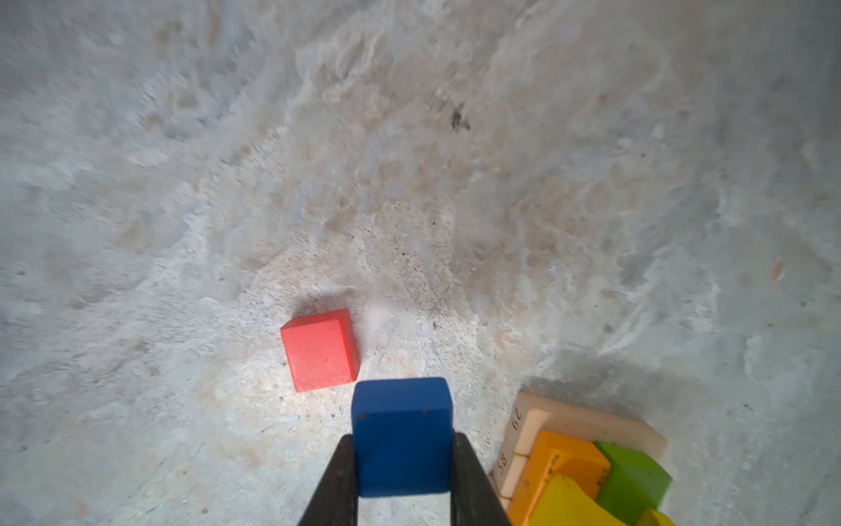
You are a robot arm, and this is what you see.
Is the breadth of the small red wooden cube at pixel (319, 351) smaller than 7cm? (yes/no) yes
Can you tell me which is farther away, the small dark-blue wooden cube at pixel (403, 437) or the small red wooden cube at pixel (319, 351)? The small red wooden cube, by depth.
